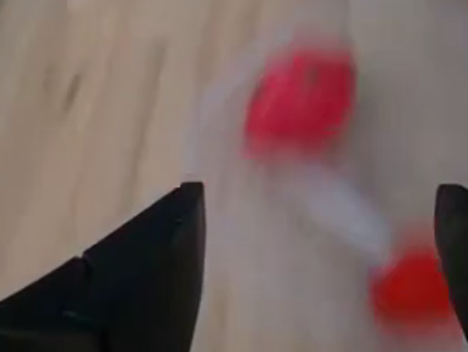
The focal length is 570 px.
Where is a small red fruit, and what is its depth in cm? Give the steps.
Pixel: (302, 101)
Edges: (250, 98), (353, 102)
Size in pixels = √((353 - 250)² + (102 - 98)²) = 103 px
Real size ≈ 5.2 cm
Depth = focal length · real size / size in pixels = 570 · 5.2 / 103 = 28.8 cm
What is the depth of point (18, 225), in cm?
30.4
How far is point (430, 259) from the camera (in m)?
0.250
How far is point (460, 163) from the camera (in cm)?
30.2
